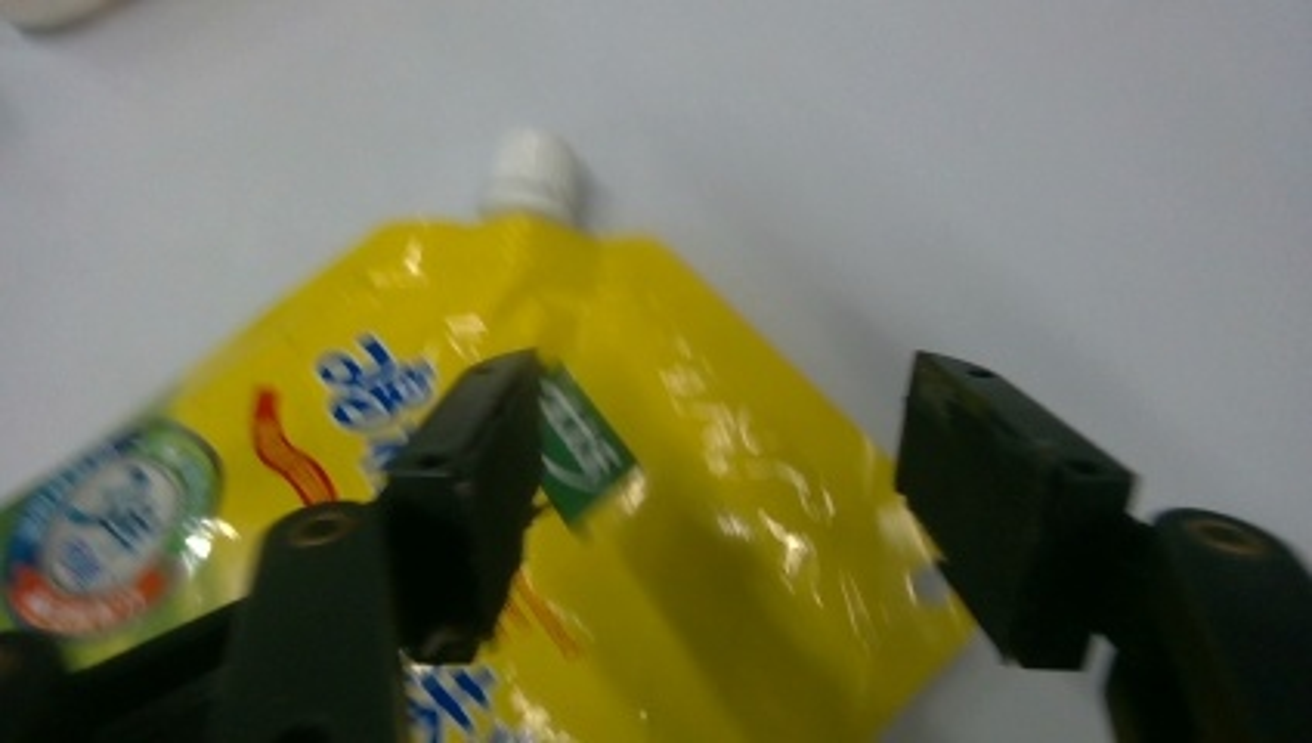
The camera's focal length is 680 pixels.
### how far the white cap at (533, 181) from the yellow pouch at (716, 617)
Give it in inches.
3.9in

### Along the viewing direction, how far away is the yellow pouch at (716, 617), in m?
0.126m

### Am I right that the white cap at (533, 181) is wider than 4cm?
No

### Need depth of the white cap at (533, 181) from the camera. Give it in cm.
14.9cm

